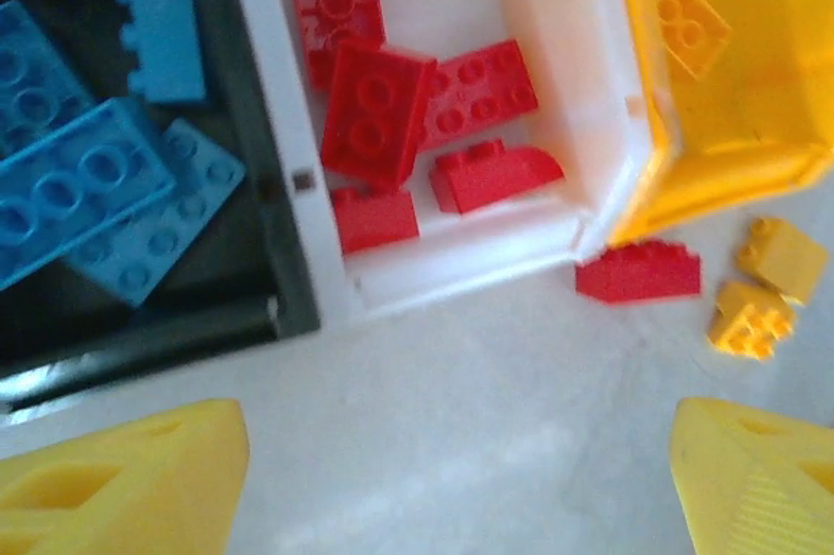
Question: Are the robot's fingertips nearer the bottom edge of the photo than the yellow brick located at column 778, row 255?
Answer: yes

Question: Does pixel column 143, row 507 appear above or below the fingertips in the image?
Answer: below

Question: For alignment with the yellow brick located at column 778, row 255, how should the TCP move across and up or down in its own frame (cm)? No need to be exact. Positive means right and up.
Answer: [+17, -7]

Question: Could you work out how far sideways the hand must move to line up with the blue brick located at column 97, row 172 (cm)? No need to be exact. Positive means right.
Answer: -11

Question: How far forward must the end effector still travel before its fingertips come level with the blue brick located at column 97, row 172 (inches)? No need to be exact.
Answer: 4

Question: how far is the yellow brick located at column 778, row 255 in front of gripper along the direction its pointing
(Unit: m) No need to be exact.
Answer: 0.18

